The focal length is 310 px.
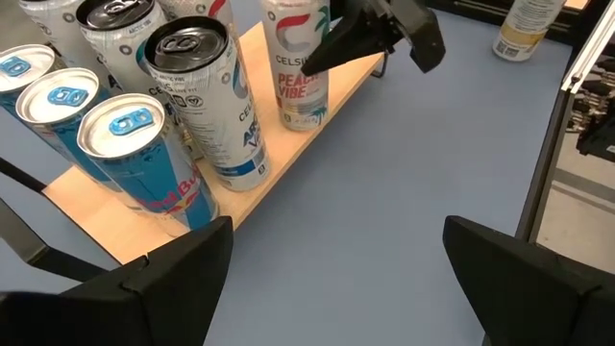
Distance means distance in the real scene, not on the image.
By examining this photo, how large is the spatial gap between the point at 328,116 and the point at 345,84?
0.203 feet

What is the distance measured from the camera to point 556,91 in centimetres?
44.2

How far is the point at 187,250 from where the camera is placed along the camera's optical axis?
7.7 cm

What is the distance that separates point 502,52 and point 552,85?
8.6 cm

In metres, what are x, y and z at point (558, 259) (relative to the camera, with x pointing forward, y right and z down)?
(0.072, 0.058, 0.020)

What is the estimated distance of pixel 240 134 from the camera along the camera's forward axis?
23.7 cm

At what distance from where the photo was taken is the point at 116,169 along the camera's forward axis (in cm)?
17.8

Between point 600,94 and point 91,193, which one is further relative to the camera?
point 600,94

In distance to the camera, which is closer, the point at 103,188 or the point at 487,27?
the point at 103,188

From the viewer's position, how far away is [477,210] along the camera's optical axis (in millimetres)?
349

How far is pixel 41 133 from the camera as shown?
196 millimetres

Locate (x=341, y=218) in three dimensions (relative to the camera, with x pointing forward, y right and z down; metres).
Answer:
(0.349, 0.035, 0.049)

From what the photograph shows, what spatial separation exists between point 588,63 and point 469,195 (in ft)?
0.94

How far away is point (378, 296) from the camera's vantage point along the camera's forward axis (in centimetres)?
30.5

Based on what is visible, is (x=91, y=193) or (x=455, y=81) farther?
(x=455, y=81)

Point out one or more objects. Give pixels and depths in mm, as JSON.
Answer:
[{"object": "shelf", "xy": [86, 197], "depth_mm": 313}]

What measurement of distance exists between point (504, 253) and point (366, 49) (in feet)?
0.69

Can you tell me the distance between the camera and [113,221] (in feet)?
0.98
